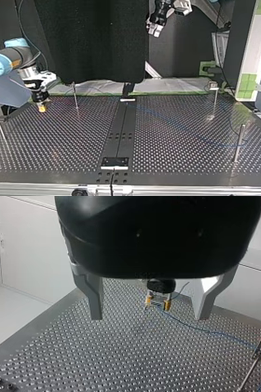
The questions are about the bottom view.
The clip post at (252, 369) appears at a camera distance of 68 cm.
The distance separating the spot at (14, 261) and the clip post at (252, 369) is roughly 177 cm.
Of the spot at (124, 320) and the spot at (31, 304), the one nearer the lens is the spot at (124, 320).
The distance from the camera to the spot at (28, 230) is 183 cm.
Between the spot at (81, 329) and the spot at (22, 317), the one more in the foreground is the spot at (81, 329).
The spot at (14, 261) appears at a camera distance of 200 cm.
